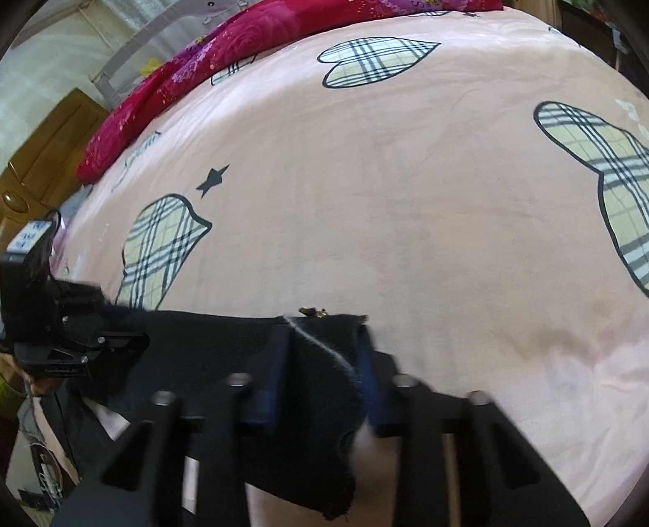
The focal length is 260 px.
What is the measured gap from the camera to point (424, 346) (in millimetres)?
111

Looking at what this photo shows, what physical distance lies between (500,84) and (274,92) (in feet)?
0.961

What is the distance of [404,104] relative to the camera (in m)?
0.195

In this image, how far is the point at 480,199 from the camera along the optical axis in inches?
5.14

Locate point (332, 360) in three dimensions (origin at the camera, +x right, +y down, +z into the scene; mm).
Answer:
(4, 48, 121)

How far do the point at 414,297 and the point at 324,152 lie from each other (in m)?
0.142

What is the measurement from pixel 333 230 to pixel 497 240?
100mm

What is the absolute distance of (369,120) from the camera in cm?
19.9

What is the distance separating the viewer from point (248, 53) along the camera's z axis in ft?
1.460

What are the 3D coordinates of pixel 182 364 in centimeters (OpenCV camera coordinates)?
(-9.9, 7.1, 14.8)

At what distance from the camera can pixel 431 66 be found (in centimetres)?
21.4

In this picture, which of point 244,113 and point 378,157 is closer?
point 378,157

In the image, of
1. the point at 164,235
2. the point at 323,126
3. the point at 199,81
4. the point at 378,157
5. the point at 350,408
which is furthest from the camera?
the point at 199,81

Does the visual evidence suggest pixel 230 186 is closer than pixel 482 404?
No

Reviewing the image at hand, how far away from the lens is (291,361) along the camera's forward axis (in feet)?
0.406

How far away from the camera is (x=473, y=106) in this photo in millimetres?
165

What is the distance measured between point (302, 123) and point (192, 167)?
0.520 ft

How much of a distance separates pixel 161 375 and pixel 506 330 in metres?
0.218

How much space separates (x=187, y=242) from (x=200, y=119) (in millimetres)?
293

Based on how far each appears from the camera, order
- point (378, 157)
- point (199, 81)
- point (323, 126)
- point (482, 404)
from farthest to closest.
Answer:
point (199, 81) → point (323, 126) → point (378, 157) → point (482, 404)

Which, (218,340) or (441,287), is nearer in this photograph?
(441,287)

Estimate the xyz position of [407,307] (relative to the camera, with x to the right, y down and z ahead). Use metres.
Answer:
(0.042, 0.022, 0.123)

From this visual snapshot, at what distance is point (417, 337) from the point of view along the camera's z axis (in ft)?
0.374
